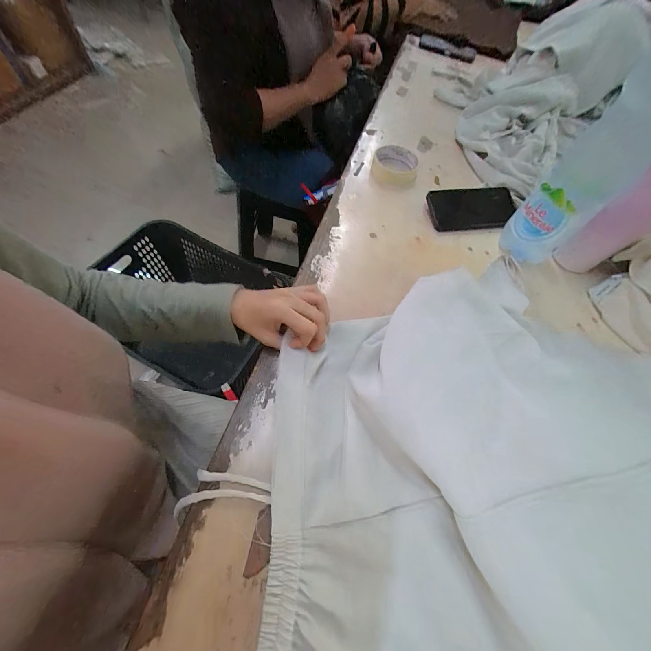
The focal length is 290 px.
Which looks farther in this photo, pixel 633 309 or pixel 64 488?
pixel 633 309

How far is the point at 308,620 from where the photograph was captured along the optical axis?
23.8cm

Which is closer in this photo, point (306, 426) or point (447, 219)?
point (306, 426)

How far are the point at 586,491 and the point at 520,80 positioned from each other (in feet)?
2.565

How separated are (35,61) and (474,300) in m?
2.767

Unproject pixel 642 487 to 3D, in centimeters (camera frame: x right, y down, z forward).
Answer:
(30.4, 15.5, 28.1)

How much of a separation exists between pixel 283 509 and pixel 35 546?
19.4cm

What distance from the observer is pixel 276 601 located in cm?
24.2

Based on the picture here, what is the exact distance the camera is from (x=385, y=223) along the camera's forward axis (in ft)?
1.616

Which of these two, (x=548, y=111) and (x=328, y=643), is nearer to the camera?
(x=328, y=643)

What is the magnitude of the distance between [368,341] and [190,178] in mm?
1878

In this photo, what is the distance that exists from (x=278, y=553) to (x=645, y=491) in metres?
0.350

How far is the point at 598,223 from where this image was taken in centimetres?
39.5

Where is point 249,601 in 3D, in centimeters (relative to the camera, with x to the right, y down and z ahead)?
(-6.4, 23.2, 24.6)

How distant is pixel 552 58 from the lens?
0.639 metres

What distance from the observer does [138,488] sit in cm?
34.8

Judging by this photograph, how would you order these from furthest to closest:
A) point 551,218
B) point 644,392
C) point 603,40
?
1. point 603,40
2. point 551,218
3. point 644,392

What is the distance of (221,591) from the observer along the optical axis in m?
0.249

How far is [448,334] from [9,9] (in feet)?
9.219

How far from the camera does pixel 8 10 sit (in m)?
1.576

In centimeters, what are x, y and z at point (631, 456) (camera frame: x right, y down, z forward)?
(30.4, 13.0, 29.1)

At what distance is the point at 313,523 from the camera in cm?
27.0

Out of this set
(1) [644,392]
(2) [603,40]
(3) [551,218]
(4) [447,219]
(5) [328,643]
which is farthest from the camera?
(2) [603,40]
